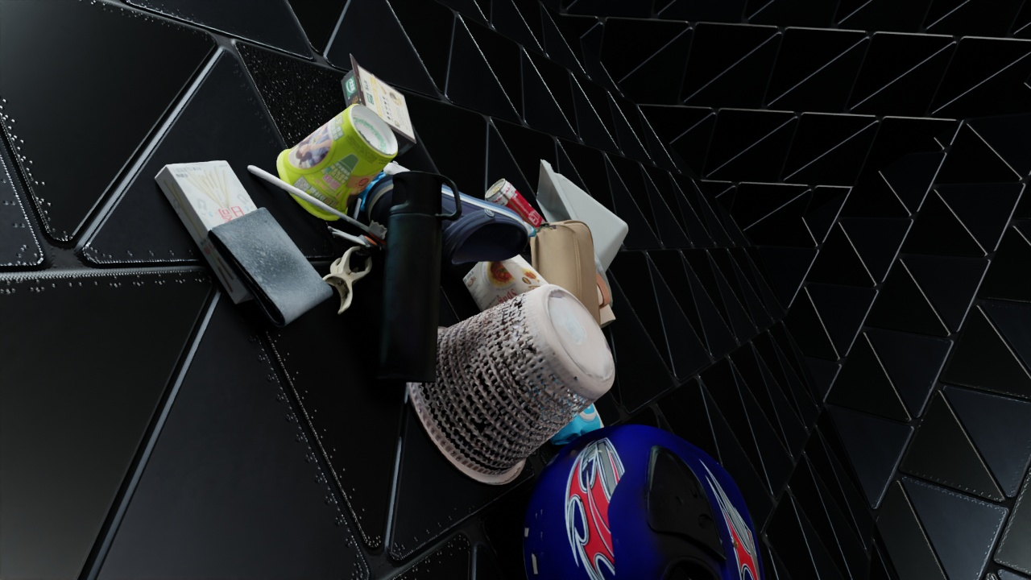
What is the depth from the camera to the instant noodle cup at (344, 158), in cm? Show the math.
Opposite edges: (376, 113), (306, 192)
Physical span across the line of sight ≈ 13.3 cm
Span in the image = √((376 − 306)² + (192 − 113)²) = 106 px
Focal length ≈ 740 px
Distance = focal length × physical span / span in the image = 740 × 13.3 / 106 = 92.8 cm
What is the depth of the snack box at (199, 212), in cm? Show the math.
Opposite edges: (167, 164), (252, 298)
Physical span across the line of sight ≈ 16.7 cm
Span in the image = √((252 − 167)² + (298 − 164)²) = 159 px
Distance = focal length × physical span / span in the image = 740 × 16.7 / 159 = 77.7 cm
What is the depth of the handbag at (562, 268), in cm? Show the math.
Opposite edges: (580, 221), (598, 325)
Physical span across the line of sight ≈ 17.6 cm
Span in the image = √((598 − 580)² + (325 − 221)²) = 106 px
Distance = focal length × physical span / span in the image = 740 × 17.6 / 106 = 122.9 cm
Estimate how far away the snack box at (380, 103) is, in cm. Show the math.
Opposite edges: (345, 75), (416, 141)
Physical span across the line of sight ≈ 15.2 cm
Span in the image = √((416 − 345)² + (141 − 75)²) = 97 px
Distance = focal length × physical span / span in the image = 740 × 15.2 / 97 = 116.0 cm
